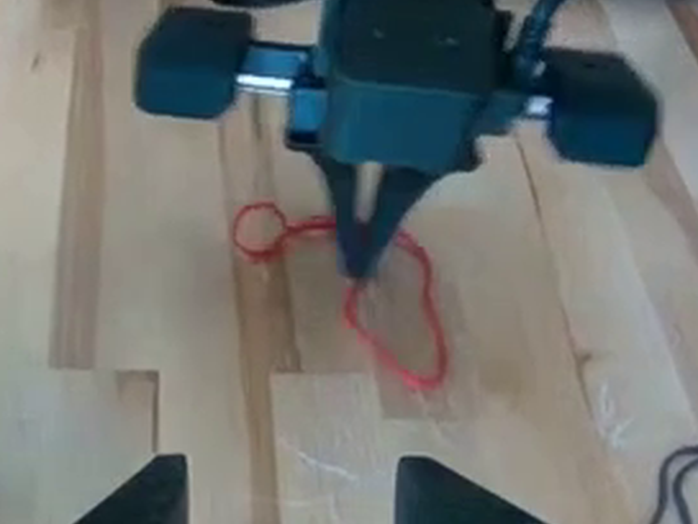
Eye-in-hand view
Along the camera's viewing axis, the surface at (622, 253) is 16.3 in out.
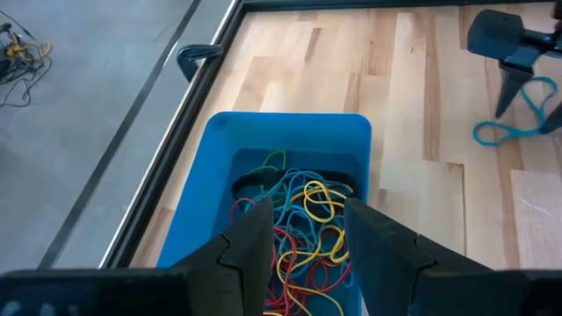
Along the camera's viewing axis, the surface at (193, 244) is 12.1 in out.
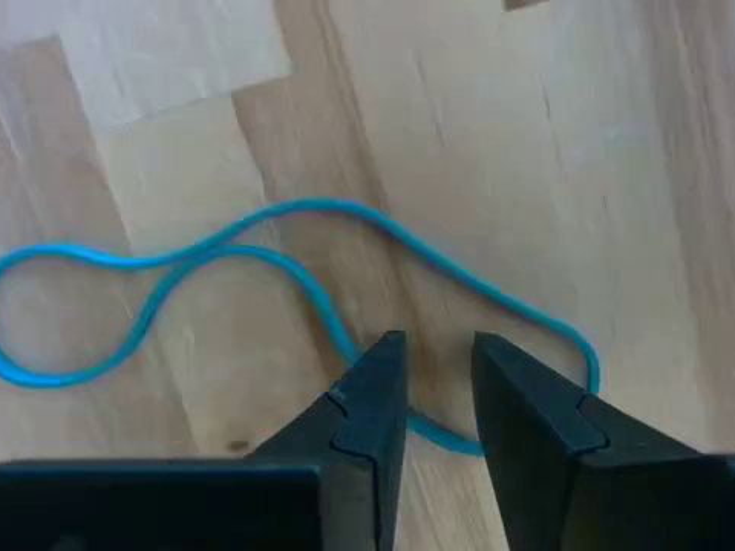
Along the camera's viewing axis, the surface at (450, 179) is 3.6 in out.
